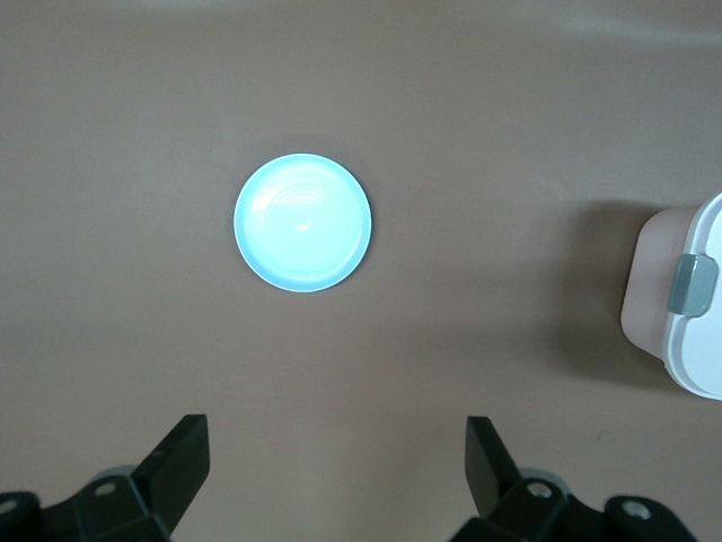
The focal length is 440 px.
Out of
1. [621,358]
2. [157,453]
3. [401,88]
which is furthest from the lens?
[621,358]

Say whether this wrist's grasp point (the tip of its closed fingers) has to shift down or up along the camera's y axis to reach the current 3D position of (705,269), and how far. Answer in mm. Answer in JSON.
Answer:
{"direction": "up", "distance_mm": 69}

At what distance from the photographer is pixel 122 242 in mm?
611

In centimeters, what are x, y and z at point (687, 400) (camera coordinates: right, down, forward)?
(47.3, 18.2, 63.4)

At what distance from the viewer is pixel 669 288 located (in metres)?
0.497

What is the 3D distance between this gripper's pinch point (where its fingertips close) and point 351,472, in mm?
537

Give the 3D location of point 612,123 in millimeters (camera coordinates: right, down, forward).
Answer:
(337, -207, 591)

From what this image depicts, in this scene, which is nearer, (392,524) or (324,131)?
(324,131)

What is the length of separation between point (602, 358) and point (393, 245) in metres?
0.345

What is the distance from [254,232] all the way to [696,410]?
68.9cm

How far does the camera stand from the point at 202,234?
0.610 metres

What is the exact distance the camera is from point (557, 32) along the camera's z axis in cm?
57.8

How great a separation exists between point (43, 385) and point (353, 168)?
0.551 m

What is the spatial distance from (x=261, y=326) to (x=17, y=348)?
35.7 centimetres

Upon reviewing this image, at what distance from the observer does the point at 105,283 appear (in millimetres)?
618

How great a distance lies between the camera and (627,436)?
0.641m

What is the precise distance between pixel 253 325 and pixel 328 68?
0.369 metres

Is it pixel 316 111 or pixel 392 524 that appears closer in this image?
pixel 316 111

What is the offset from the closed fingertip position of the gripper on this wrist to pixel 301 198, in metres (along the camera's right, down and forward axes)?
(-0.075, -0.168, 0.431)

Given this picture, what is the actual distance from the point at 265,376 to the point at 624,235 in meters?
0.546

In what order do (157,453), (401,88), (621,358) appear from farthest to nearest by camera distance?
(621,358)
(401,88)
(157,453)

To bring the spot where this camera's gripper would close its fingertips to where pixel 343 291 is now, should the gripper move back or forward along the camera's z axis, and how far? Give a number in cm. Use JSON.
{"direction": "forward", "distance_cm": 45.4}

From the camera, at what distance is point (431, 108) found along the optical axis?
1.935 ft

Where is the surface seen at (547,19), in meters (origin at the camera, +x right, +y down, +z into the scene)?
(0.244, -0.340, 0.576)

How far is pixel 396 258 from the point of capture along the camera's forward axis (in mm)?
613

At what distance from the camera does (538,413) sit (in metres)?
0.638

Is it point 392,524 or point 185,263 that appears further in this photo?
point 392,524
